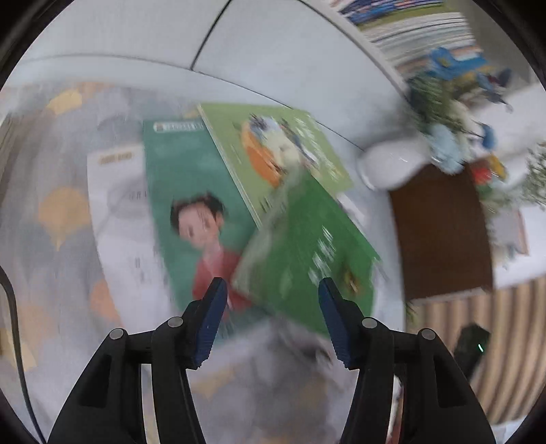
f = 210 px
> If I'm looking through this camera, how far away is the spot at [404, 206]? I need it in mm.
It's 440 millimetres away.
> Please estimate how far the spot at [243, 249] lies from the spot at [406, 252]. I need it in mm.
Close to 424 millimetres.
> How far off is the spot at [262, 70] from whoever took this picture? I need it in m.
0.251 metres.
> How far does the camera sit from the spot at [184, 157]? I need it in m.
Looks like 0.183 metres.
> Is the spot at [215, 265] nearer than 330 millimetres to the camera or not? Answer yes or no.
yes
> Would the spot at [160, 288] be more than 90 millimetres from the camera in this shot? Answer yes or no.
yes
